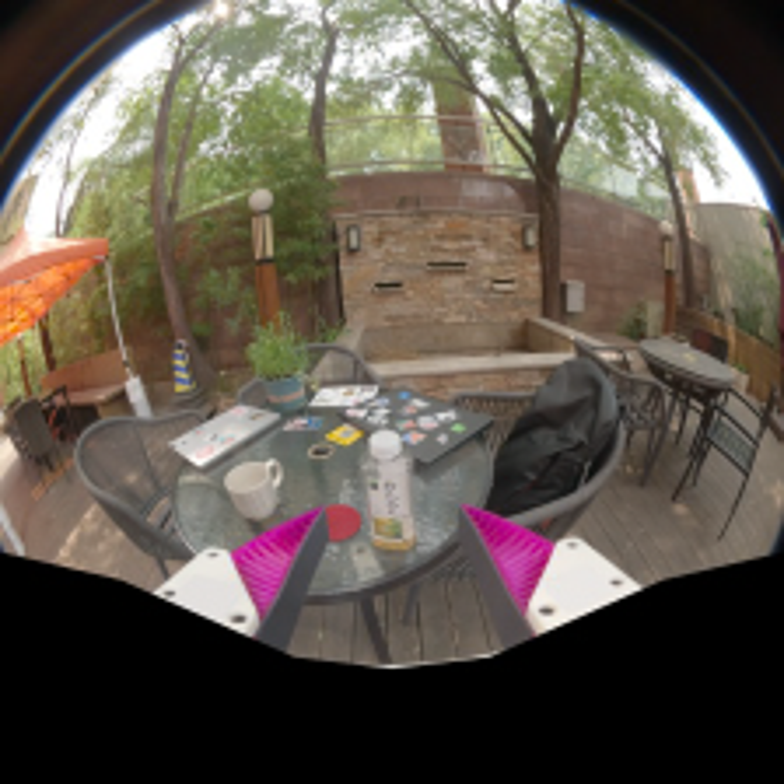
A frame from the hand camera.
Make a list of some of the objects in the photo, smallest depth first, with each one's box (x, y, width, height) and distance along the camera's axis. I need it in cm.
- clear plastic bottle: [364, 430, 52, 120], 38.7 cm
- red round coaster: [326, 504, 34, 38], 49.8 cm
- white mug: [224, 458, 60, 64], 52.3 cm
- gray wicker chair: [402, 392, 224, 231], 58.2 cm
- black backpack: [486, 357, 134, 157], 61.8 cm
- round outdoor table: [175, 410, 319, 252], 64.2 cm
- black laptop with stickers: [343, 388, 151, 74], 73.2 cm
- silver laptop: [172, 406, 108, 60], 81.5 cm
- potted green plant: [245, 312, 63, 101], 86.6 cm
- black metal chair: [574, 340, 94, 146], 108.0 cm

